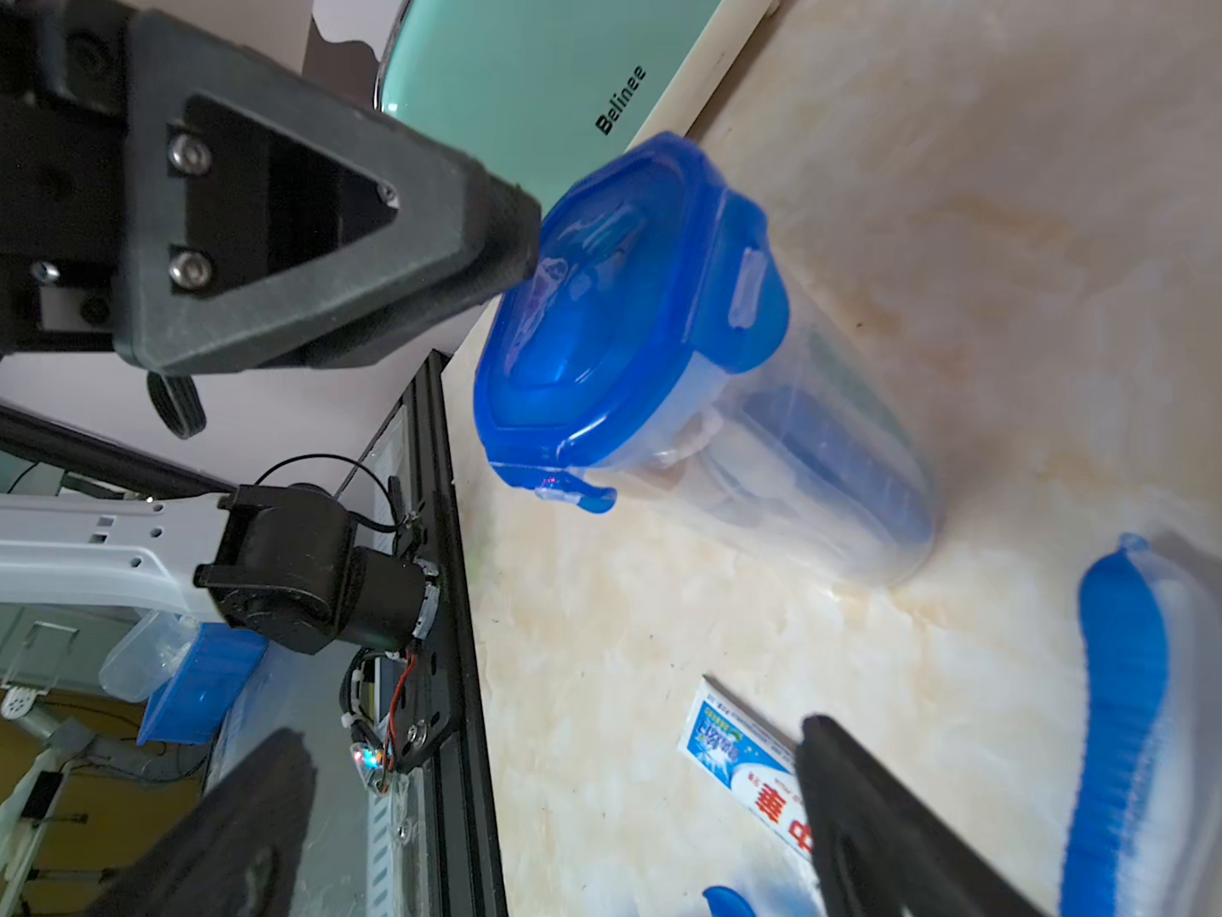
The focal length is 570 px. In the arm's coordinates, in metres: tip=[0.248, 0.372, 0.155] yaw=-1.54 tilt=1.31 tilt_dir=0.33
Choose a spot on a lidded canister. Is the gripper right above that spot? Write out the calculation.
Lidded canister: at (800, 469)
Going straight down, the gripper lands at: (920, 850)
Offset right in the picture ~ 0.033 m (measured parallel to the ground, though from here the point appears left of the landing spot)
Offset up in the picture ~ 0.067 m
Picture right, in the arm's axes = (cos(yaw), sin(yaw)) = (cos(-1.54), sin(-1.54)) = (0.031, -1.000)
Picture up, in the arm's axes = (-sin(yaw), cos(yaw)) = (1.000, 0.031)
Move = offset right * picture right + offset up * picture up = 0.033 * (0.031, -1.000) + 0.067 * (1.000, 0.031) = (0.068, -0.031) m
Goal = tip + move = (0.248, 0.372) + (0.068, -0.031) = (0.316, 0.341) m
Length of the move = sqrt(0.068**2 + (-0.031)**2) = 0.075 m
Lined up (within 0.02 m)? 0.075 >= 0.02, so no
